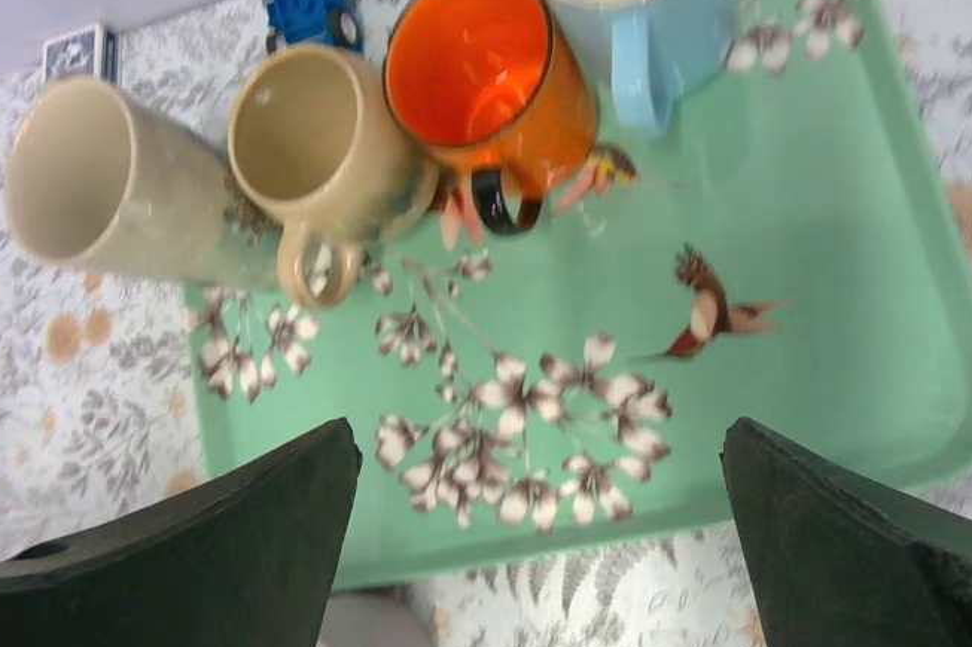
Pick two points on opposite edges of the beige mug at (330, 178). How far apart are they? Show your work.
Physical size ≈ 10.5 cm
Edge pixels: (262, 66), (370, 244)
Apparent size = √((370 - 262)² + (244 - 66)²) = 208 px
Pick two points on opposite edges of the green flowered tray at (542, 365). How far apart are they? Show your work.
Physical size ≈ 45.0 cm
Edge pixels: (208, 460), (947, 206)
Apparent size = √((947 - 208)² + (460 - 206)²) = 781 px
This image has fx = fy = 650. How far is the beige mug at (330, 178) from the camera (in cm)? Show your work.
Depth = focal length · physical size / apparent size = 650 · 10.5 / 208 = 32.8 cm
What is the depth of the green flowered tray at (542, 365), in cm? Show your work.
Depth = focal length · physical size / apparent size = 650 · 45.0 / 781 = 37.5 cm
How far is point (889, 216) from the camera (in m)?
0.304
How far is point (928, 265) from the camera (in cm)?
29.6
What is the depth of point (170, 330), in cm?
46.7
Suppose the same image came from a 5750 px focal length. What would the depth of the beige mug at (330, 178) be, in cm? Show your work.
Depth = focal length · physical size / apparent size = 5750 · 10.5 / 208 = 290.3 cm
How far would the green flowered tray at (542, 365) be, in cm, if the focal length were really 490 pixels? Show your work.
Depth = focal length · physical size / apparent size = 490 · 45.0 / 781 = 28.2 cm
